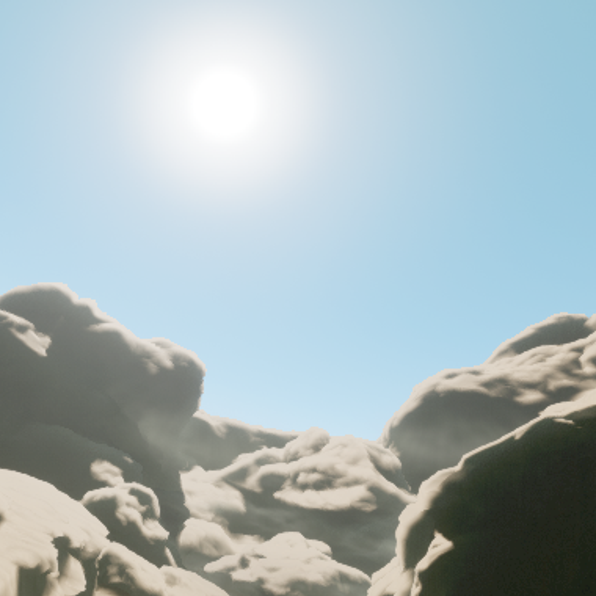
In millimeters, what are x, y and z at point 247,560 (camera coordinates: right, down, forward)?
(-6002, 30221, 54172)

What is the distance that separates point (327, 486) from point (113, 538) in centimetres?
4340

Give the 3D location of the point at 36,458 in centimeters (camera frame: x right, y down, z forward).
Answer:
(-2759, 1704, 4822)

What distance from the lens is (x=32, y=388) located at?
5720 centimetres

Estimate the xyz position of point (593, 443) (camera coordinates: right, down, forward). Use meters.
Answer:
(11.01, 5.68, 20.16)

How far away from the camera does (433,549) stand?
61.1ft

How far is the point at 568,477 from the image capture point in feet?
62.6

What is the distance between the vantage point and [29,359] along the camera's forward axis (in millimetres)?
57459

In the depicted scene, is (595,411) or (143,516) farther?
(143,516)

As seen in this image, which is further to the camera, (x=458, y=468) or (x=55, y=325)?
(x=55, y=325)

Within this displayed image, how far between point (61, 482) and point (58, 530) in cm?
2319

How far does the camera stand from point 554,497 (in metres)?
19.1

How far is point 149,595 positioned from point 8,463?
24.0m

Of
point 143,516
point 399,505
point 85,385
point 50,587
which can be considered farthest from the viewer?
point 399,505

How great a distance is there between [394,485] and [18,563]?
63.2 meters

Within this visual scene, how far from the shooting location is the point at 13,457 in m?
46.6

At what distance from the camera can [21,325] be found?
5983 cm

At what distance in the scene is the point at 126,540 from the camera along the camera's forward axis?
40.7 m

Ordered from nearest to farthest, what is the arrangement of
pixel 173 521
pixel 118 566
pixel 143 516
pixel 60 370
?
pixel 118 566 < pixel 143 516 < pixel 173 521 < pixel 60 370

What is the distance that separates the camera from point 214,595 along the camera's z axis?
38.5 meters

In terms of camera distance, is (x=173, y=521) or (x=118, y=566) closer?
(x=118, y=566)

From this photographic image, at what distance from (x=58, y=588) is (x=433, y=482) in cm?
2062

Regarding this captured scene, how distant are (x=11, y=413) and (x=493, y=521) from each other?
52.6m
